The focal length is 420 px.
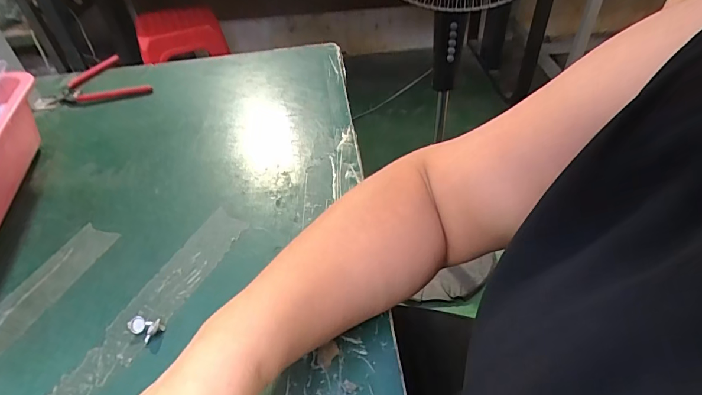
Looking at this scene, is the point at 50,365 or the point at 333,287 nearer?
the point at 333,287

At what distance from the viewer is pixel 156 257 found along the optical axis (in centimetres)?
36.7

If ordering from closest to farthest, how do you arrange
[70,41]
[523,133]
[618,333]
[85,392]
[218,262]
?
[618,333], [523,133], [85,392], [218,262], [70,41]

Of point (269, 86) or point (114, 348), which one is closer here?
point (114, 348)

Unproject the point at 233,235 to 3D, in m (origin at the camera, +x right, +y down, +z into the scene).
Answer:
(-0.107, 0.034, 0.380)

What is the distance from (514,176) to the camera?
25.9cm

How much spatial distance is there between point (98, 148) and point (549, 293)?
49.8 centimetres

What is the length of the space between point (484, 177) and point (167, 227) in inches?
11.35

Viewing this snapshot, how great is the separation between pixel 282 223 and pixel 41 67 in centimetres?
156.9

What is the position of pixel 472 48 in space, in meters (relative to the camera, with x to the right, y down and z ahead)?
(0.641, -0.785, 2.201)

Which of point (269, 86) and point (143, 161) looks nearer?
point (143, 161)

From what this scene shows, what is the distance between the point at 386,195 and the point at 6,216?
38.6cm

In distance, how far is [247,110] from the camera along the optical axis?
1.709ft

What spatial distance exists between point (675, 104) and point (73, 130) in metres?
0.592

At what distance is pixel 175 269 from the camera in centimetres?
35.5

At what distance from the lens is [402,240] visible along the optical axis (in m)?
0.289

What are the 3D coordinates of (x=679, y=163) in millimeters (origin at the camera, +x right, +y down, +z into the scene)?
(139, -14, 177)

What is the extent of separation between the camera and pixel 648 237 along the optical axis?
181mm

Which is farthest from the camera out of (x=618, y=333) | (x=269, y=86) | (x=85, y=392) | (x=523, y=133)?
(x=269, y=86)

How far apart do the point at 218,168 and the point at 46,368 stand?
0.752 ft

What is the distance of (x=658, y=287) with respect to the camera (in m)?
0.168

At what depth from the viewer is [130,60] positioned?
5.345ft

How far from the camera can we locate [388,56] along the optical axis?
2235 millimetres
